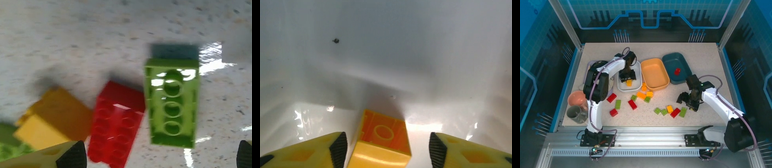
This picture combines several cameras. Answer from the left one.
Q: What lateral offset separates the orange-yellow brick near x=56, y=119 from the gripper's fingertips? A rough figure will do.
A: left 7cm
Q: how far the green brick near x=171, y=103 from gripper fingers
A rough figure will do.
A: ~5cm
Q: How far is it, along the gripper's heading, from the fingertips to the orange-yellow brick near x=56, y=119? A rough figure will do.
A: ~4cm
